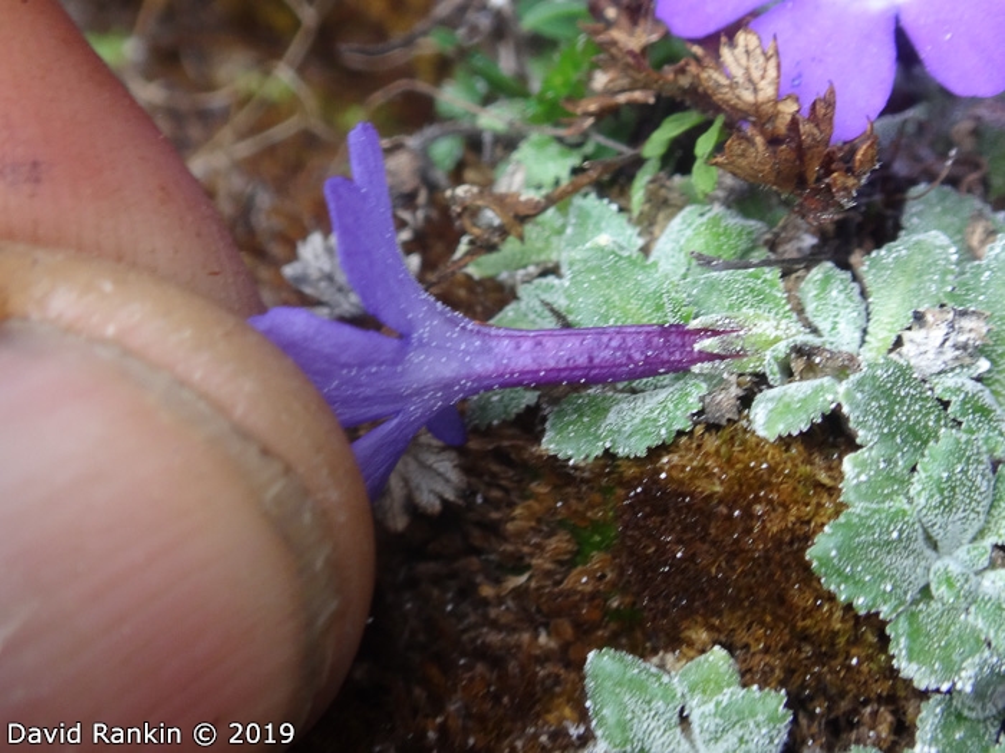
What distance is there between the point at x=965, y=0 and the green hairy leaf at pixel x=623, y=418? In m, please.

0.021 meters

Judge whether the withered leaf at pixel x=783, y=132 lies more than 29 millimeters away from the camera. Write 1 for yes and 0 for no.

1

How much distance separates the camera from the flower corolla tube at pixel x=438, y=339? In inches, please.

2.1 inches

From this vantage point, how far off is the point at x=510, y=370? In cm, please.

5.3 centimeters

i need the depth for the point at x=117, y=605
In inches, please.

1.6 inches

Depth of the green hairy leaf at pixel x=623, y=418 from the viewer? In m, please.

0.053 meters

